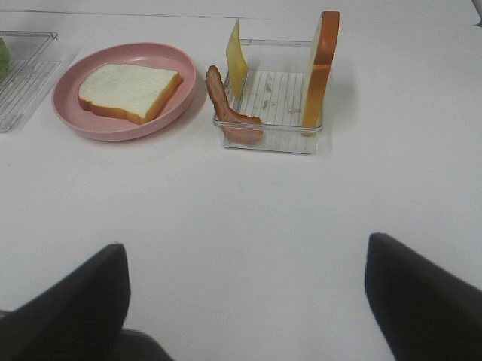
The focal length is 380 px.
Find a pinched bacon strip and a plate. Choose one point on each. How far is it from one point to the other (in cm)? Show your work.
Pinched bacon strip: at (236, 134), depth: about 46.8 cm
Plate: at (87, 124), depth: about 52.4 cm
Difference across the image: about 20.8 cm
Depth difference = 52.4 - 46.8 = 5.6 cm
Distance = sqrt(difference across the image^2 + depth difference^2) = sqrt(20.8^2 + 5.6^2) = 21.5 cm
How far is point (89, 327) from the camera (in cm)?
9.2
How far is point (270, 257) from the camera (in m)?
0.385
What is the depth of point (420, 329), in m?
0.090
